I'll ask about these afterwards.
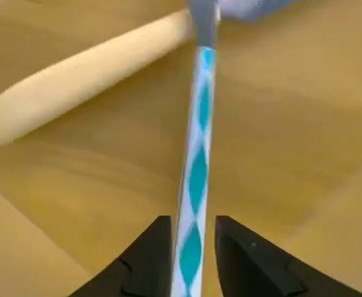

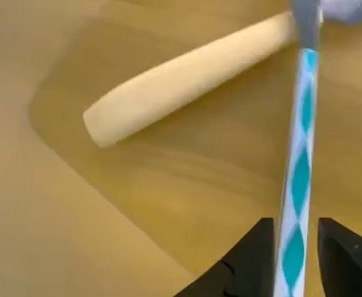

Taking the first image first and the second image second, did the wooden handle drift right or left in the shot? Right.
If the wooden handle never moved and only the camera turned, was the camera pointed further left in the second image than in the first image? Yes.
